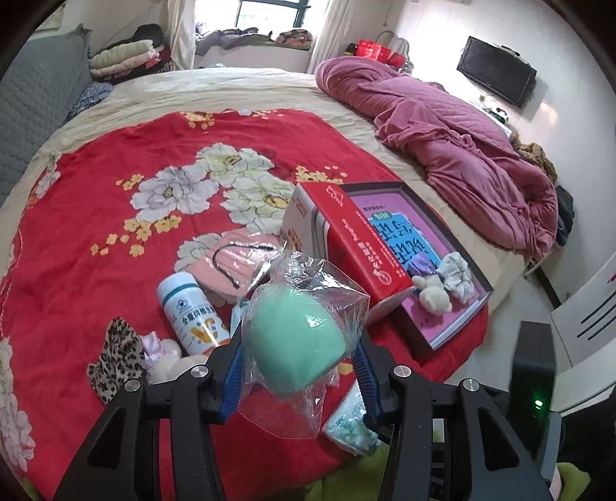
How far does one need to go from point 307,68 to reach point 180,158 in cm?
301.1

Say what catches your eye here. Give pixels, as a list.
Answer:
- red blanket [77,231]

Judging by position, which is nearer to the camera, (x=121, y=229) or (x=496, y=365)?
(x=121, y=229)

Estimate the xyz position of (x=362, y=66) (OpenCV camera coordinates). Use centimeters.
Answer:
(27.1, -90.7, 78.8)

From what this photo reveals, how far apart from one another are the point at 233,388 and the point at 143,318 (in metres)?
0.21

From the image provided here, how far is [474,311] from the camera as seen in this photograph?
0.990ft

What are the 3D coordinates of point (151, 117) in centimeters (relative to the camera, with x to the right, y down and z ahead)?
(-48.4, -46.5, 53.1)

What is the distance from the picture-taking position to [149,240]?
28.3 cm

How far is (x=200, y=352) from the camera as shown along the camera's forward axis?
0.19m

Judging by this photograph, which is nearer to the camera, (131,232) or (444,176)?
(131,232)

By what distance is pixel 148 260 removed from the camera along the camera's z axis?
263mm

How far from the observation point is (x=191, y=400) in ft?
0.20

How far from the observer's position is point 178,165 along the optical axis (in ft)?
1.29

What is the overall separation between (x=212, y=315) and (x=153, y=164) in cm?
37.5

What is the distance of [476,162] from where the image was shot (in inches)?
19.14

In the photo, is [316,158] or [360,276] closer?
[360,276]

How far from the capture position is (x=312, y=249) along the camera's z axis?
0.898 feet

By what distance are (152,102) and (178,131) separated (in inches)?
17.98
